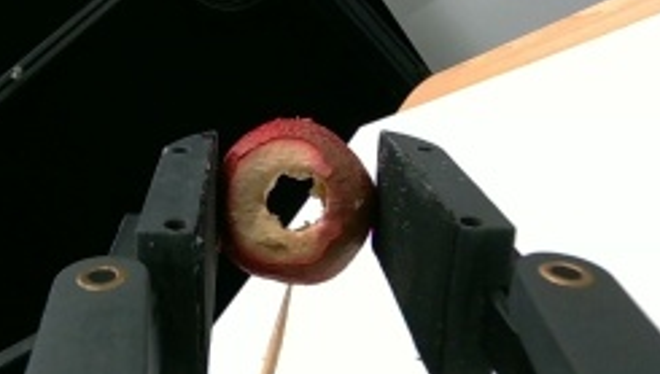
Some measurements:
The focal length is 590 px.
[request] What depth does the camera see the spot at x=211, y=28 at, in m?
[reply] Roughly 1.407 meters.
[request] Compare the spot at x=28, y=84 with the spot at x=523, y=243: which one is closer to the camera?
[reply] Going with the spot at x=523, y=243.
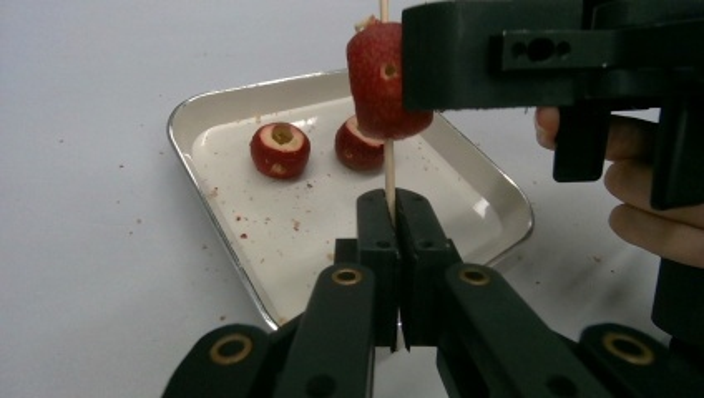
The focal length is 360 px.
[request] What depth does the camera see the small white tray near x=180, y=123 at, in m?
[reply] Roughly 0.176 meters.
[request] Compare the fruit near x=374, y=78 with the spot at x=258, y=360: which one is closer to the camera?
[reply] Going with the spot at x=258, y=360.
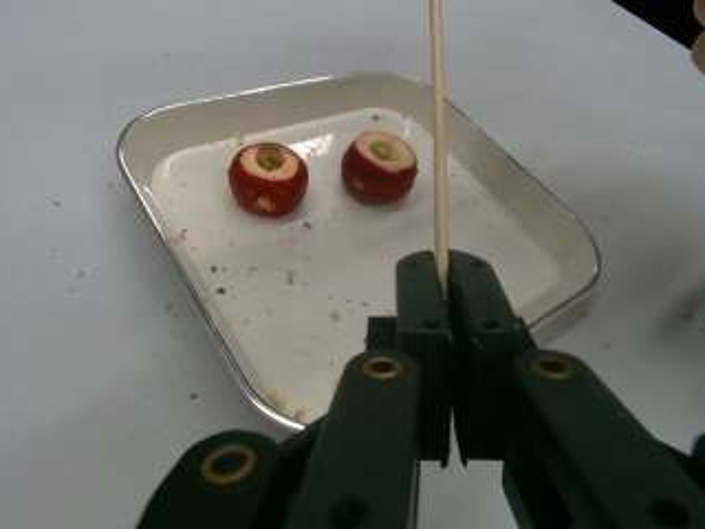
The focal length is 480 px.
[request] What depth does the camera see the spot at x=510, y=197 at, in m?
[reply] Roughly 0.215 meters.
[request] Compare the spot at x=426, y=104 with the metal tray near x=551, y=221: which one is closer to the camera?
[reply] Going with the metal tray near x=551, y=221.
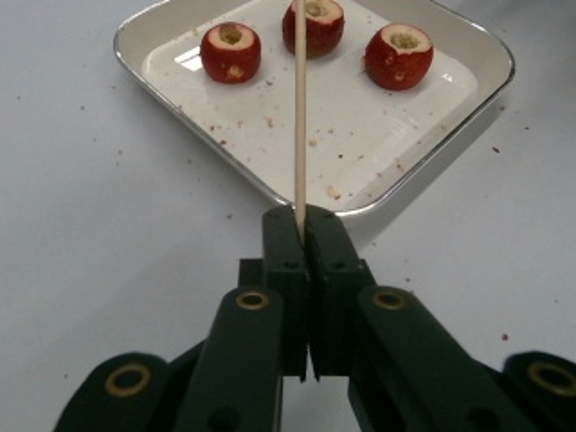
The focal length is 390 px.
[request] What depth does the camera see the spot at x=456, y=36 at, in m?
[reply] Roughly 0.210 meters.
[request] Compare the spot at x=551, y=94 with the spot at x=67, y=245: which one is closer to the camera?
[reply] Going with the spot at x=67, y=245.
